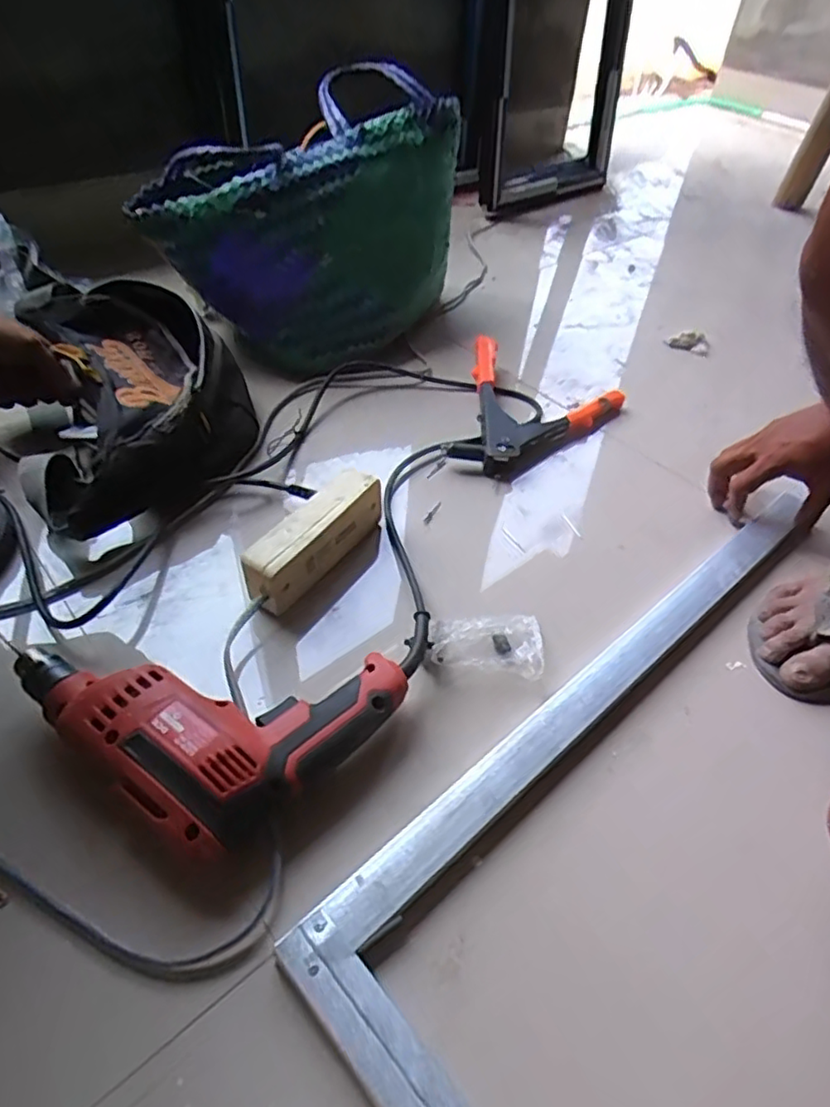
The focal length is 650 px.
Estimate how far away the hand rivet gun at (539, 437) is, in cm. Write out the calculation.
Endpoints: (478, 398), (624, 398)
Real size ≈ 17.7 cm
Apparent size = 624 - 478 = 146 px
Distance from the camera = focal length × real size / apparent size = 650 × 17.7 / 146 = 78.8 cm
